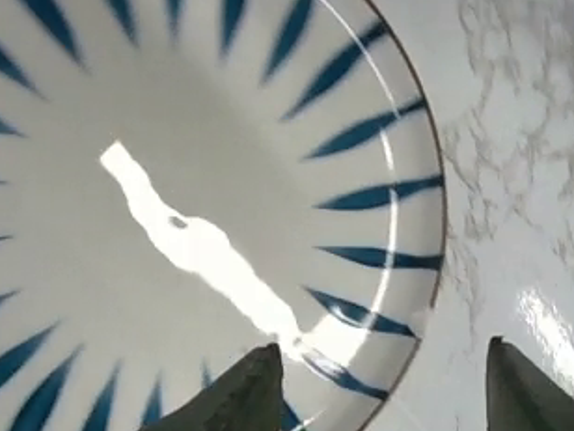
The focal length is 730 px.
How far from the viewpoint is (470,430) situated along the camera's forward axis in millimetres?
314

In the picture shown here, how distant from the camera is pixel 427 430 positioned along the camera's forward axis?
0.994ft

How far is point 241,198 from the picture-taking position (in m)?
0.265

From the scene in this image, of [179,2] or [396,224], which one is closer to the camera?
[179,2]

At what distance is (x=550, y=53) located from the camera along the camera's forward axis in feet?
1.093

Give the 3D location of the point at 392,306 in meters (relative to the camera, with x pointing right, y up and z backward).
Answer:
(0.041, -0.036, -0.282)

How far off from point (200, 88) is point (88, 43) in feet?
0.123

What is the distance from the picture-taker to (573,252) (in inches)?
13.45

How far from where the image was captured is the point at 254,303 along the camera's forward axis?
0.266m

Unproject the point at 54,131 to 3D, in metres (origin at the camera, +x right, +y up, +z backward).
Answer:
(-0.070, 0.025, -0.238)

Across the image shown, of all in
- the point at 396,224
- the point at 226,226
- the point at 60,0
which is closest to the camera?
the point at 60,0

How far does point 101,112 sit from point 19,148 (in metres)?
0.027

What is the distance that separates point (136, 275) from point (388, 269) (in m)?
0.095

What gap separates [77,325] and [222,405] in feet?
0.474

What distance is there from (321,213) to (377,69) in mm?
58

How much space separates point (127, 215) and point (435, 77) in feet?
0.456

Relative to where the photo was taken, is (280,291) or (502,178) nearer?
(280,291)

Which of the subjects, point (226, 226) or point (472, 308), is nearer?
point (226, 226)

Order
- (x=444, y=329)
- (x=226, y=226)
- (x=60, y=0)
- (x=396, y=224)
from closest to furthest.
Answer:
(x=60, y=0) < (x=226, y=226) < (x=396, y=224) < (x=444, y=329)

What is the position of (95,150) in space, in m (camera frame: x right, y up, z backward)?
(-0.059, 0.020, -0.243)

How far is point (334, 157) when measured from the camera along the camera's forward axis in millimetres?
278

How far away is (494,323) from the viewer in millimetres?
320

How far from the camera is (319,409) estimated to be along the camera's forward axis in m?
0.270
